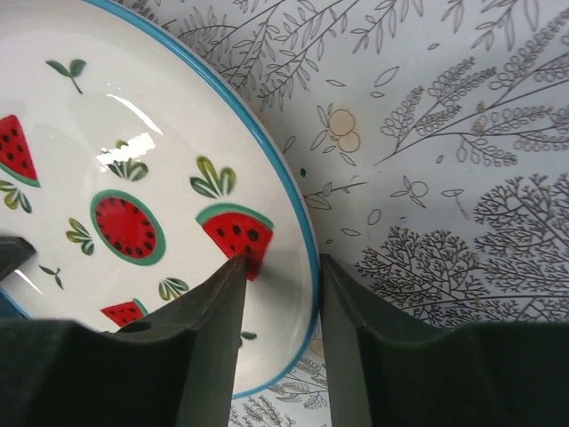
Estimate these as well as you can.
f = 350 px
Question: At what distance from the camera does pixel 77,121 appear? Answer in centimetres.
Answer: 15.4 cm

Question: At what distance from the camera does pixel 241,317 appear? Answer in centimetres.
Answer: 13.1 cm

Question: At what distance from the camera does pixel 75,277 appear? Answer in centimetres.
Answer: 20.3 cm

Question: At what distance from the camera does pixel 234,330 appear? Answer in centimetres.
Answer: 11.4 cm

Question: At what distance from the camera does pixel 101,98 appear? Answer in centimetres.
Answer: 14.4 cm

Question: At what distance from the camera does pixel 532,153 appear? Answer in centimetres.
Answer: 10.2 cm

